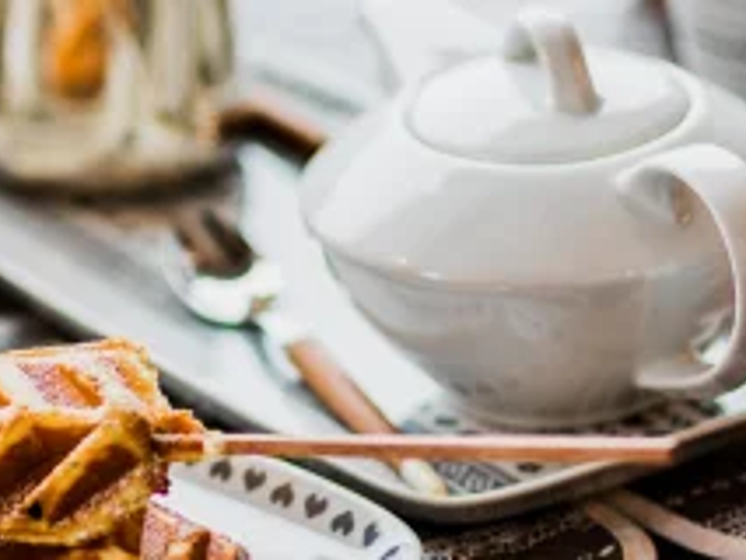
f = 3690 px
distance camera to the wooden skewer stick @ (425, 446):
82.5 cm.
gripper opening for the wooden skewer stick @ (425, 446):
0.5 cm.
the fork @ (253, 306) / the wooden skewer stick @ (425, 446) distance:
20.8 cm.
